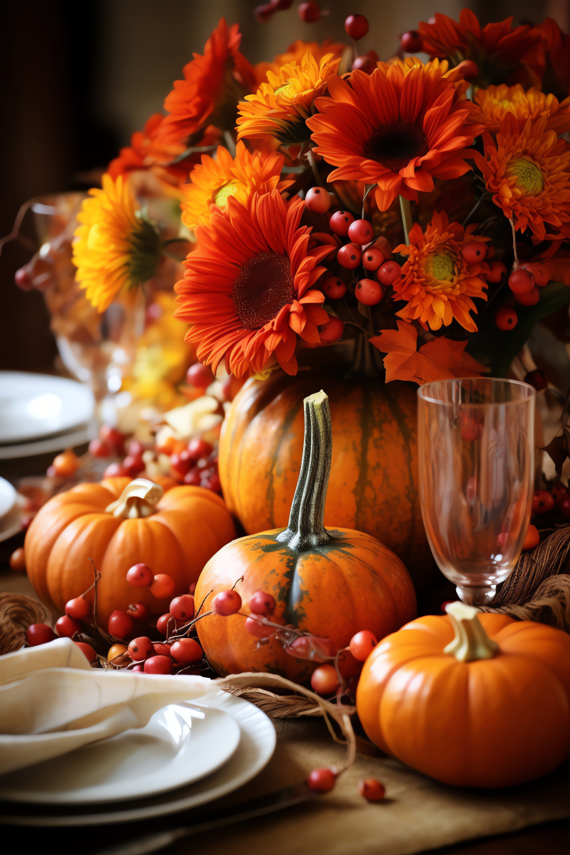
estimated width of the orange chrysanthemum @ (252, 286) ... 124 millimeters
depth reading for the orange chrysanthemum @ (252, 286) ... 774 millimeters
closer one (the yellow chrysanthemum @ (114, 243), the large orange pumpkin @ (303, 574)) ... The large orange pumpkin
